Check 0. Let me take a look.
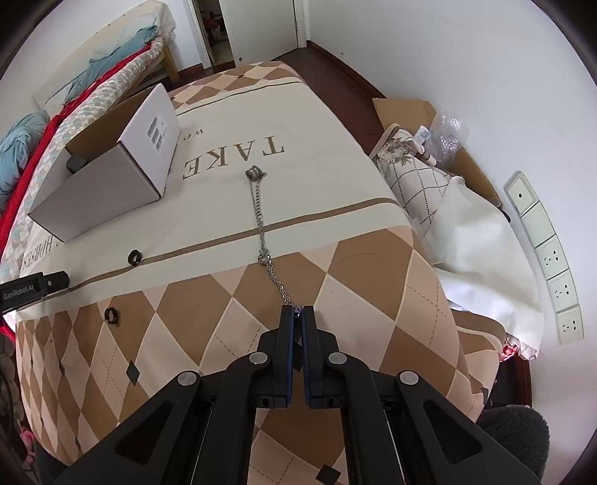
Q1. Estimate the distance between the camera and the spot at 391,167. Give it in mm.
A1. 496

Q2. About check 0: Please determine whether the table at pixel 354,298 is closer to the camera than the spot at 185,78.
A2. Yes

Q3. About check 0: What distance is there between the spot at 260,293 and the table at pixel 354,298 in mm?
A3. 57

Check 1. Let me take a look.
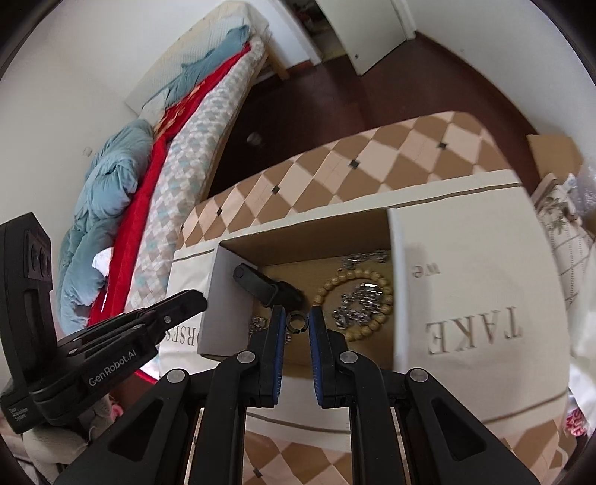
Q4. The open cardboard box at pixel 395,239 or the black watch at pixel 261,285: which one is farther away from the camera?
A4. black watch

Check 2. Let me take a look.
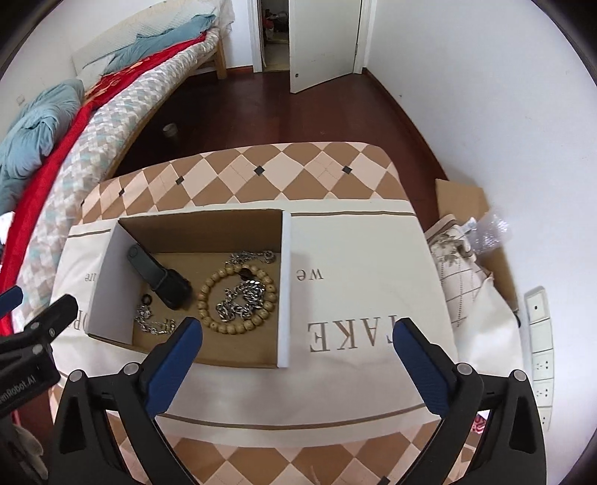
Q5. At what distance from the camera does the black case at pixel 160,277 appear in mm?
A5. 182

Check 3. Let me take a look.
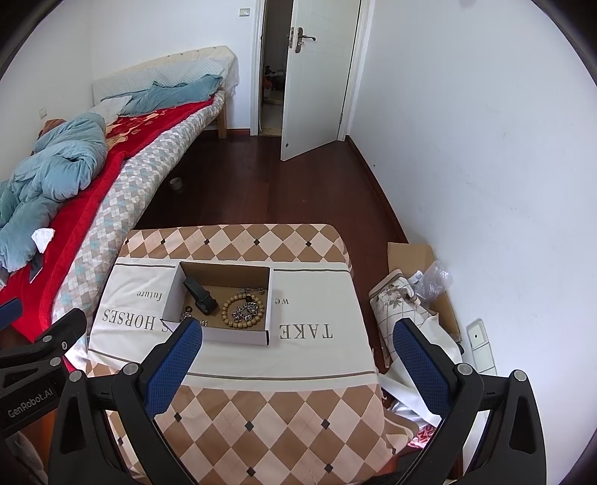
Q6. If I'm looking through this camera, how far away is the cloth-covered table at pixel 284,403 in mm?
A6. 316

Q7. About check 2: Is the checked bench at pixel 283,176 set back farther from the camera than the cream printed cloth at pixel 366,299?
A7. Yes

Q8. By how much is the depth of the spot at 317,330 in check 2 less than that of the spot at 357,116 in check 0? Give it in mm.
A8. 698

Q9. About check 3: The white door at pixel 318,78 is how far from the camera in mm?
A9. 1366

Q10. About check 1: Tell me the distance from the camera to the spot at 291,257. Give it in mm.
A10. 255

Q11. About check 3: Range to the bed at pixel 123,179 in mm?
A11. 635

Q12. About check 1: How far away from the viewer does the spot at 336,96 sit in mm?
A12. 1124

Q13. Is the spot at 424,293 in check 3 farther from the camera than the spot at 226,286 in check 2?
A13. Yes

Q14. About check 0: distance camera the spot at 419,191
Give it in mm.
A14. 454

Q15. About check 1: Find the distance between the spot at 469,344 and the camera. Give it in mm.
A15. 144

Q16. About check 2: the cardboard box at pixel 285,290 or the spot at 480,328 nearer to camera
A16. cardboard box at pixel 285,290

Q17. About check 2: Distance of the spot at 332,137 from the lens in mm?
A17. 1041

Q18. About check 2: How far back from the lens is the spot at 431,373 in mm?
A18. 68

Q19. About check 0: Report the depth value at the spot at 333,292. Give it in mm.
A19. 135

